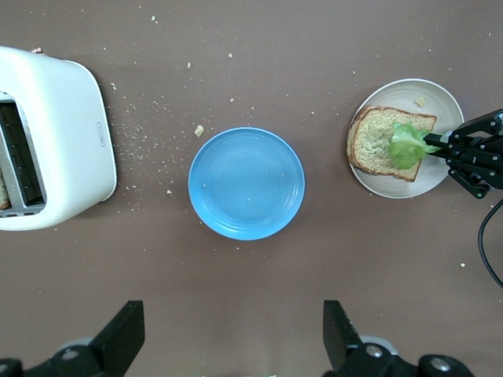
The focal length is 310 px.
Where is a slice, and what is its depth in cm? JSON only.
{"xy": [371, 129], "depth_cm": 47.9}
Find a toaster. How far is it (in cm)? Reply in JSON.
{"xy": [58, 169], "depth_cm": 37.3}
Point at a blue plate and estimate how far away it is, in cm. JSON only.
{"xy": [247, 184], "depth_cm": 53.7}
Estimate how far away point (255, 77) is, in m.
0.50
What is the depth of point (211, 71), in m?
0.49
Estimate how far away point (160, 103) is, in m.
0.50
